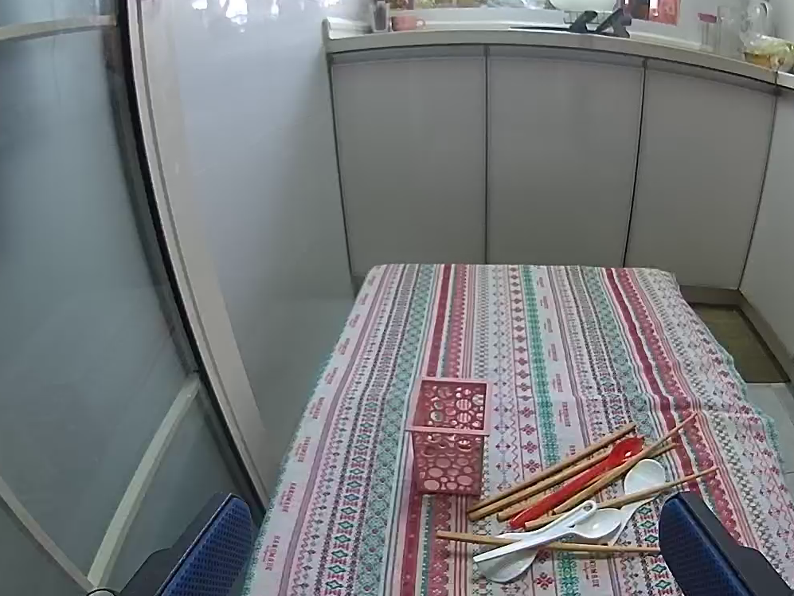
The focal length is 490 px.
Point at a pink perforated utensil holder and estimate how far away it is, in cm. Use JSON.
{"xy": [435, 435], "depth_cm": 45.3}
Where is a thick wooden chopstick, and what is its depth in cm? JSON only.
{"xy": [533, 481], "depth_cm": 51.8}
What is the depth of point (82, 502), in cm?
28.1
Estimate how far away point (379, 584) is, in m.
0.418
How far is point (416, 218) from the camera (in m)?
1.325
